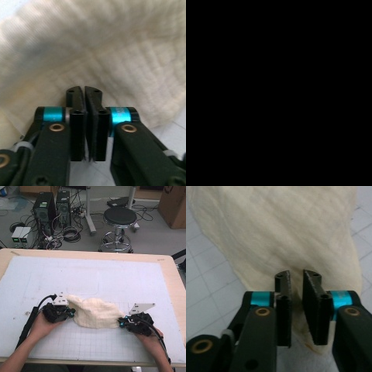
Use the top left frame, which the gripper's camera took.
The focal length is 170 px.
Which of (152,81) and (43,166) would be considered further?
(152,81)

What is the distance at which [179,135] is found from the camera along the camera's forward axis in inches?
5.07

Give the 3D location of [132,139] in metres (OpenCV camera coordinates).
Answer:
(0.015, 0.018, 0.067)

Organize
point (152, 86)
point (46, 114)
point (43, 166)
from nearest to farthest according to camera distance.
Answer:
1. point (43, 166)
2. point (46, 114)
3. point (152, 86)

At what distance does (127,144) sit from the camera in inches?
2.53

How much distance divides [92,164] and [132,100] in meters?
0.047

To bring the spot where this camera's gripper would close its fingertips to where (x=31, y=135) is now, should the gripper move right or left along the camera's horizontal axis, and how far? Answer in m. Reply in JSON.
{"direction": "left", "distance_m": 0.017}

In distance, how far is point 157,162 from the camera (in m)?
0.057

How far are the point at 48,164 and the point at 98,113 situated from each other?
0.114 feet

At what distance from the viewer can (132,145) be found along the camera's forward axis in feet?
0.208

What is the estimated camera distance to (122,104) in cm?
11.5

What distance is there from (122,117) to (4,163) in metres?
0.053

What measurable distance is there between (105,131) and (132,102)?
0.040 m

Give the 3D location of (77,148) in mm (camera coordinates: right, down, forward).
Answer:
(-7, 27, 81)

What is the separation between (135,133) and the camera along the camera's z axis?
70 mm

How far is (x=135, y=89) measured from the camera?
0.366 feet

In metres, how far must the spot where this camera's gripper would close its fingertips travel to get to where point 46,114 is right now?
0.037

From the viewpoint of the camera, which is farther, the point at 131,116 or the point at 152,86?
the point at 152,86

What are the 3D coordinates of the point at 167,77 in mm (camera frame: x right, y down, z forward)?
(48, -10, 119)

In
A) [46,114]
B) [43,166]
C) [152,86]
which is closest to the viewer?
[43,166]

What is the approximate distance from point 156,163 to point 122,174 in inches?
0.80

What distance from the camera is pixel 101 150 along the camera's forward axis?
83 millimetres

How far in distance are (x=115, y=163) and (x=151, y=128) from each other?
0.041 m

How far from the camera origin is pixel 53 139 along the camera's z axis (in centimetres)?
6.2

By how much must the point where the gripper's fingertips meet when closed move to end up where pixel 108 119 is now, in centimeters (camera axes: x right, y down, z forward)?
(1.6, 0.5, -3.4)
